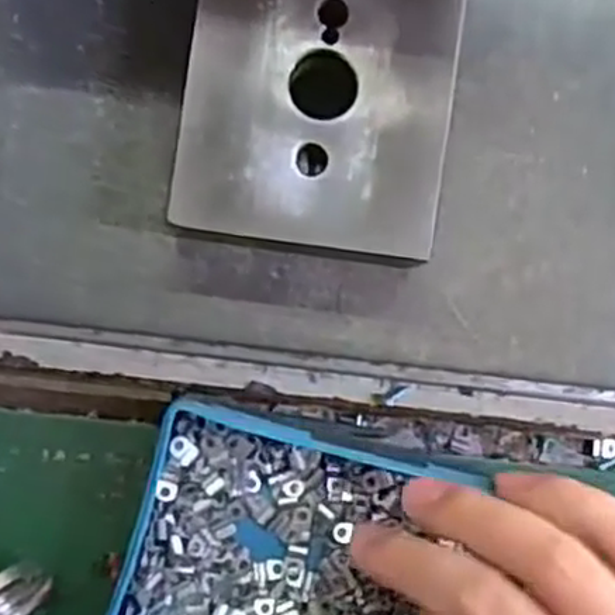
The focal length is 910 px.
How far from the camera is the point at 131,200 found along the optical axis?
0.249 meters

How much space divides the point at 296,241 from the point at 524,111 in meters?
0.080

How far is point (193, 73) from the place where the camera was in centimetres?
22.8

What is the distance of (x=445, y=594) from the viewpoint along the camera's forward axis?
0.731ft

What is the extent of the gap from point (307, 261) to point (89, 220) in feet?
0.193

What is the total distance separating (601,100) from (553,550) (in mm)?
128

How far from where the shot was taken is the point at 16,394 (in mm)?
282

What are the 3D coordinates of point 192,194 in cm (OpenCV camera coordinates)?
(-2.8, -2.8, 22.8)

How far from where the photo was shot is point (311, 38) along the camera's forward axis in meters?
0.230

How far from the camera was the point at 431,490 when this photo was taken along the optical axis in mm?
250

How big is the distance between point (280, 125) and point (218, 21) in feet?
0.097

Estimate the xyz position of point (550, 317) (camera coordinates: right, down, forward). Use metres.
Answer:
(0.069, 0.003, 0.255)

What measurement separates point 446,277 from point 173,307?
7.6cm

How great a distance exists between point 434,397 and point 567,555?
2.93 inches

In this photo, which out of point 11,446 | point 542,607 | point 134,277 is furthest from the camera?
point 11,446

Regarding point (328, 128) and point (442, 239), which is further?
point (442, 239)

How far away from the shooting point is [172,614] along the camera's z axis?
0.273 meters

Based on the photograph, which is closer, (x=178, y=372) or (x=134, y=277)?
(x=134, y=277)

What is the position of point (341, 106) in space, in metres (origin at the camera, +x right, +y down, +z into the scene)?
(0.009, -0.051, 0.230)

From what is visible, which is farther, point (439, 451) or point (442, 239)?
point (439, 451)

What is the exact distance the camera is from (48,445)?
0.925 ft

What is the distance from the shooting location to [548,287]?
25.4 centimetres

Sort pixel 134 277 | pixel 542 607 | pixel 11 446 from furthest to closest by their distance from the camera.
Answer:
pixel 11 446 → pixel 134 277 → pixel 542 607
